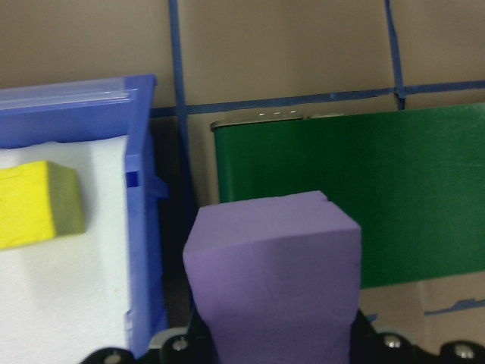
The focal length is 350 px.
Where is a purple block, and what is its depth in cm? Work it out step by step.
Pixel: (276, 280)
Endpoints: (187, 277), (360, 277)
Size in the image = 360 - 187 = 173 px
True size ≈ 6.0 cm
Depth = focal length · true size / size in the image = 350 · 6.0 / 173 = 12.1 cm
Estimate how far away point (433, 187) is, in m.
0.314
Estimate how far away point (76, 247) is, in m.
0.322
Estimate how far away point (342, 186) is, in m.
0.308
